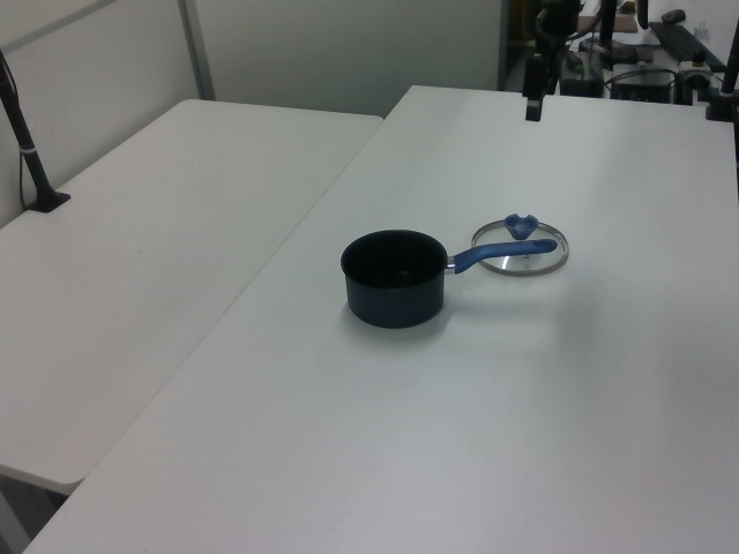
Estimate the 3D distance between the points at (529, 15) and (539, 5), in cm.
1.8
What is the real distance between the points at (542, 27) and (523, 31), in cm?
3.4
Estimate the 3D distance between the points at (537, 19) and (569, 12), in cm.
4.2
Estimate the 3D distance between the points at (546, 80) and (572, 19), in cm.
8.4
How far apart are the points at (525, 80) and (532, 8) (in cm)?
9.2
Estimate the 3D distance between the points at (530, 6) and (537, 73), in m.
0.087
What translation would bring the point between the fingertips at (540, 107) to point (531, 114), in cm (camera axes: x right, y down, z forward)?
-2.4, 2.1, -4.6
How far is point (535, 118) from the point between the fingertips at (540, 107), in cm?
5.7
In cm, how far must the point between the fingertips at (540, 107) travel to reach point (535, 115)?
5.8
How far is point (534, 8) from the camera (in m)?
0.936
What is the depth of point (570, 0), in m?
0.944
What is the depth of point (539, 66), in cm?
94.4
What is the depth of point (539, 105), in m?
0.998
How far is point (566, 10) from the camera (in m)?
0.927
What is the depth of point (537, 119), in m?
1.012
